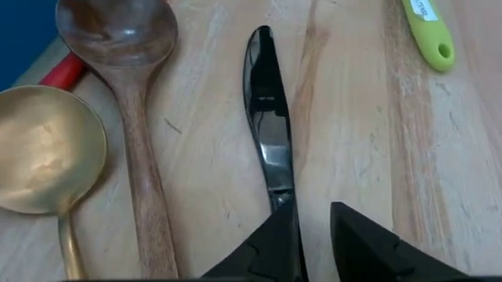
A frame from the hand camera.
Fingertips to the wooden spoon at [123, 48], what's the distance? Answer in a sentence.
The distance separating the wooden spoon at [123, 48] from the fingertips is 4.2 in.
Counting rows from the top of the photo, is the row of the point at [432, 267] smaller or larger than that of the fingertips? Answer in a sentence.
The row number is larger for the point at [432, 267].
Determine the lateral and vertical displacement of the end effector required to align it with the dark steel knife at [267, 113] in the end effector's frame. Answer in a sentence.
To line the gripper up with the dark steel knife at [267, 113] in its own frame, it should move 0.6 in to the left and 1.2 in up.
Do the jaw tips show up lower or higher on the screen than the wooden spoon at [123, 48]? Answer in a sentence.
The jaw tips are lower in the image.
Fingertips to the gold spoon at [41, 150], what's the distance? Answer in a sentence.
The distance separating the gold spoon at [41, 150] from the fingertips is 3.8 in.
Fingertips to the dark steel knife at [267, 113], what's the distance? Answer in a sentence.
The distance separating the dark steel knife at [267, 113] from the fingertips is 1.8 in.
